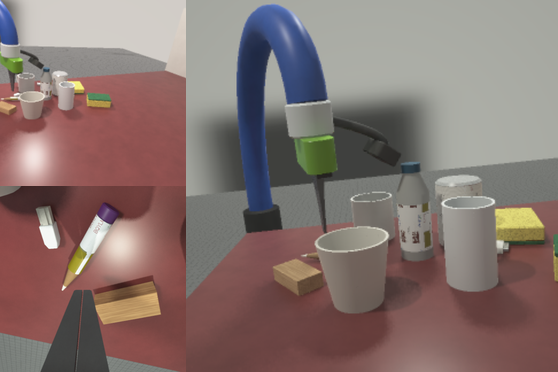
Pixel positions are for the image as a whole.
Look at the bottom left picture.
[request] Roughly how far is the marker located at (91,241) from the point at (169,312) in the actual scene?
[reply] I get 15.6cm.
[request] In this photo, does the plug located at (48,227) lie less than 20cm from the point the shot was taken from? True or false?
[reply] True
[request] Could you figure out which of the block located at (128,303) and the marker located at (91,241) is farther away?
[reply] The block lies farther out.
